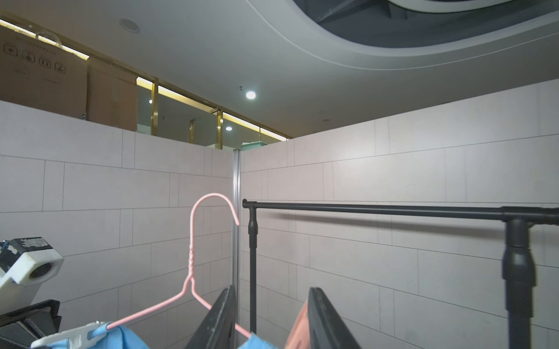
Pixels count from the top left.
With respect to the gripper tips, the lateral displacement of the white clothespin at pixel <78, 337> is 20cm to the left.
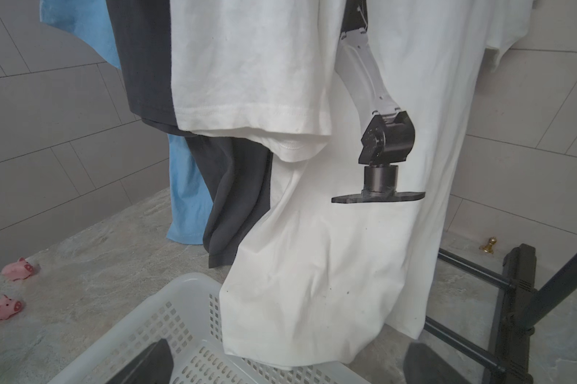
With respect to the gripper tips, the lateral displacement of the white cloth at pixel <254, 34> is 3cm to the left.
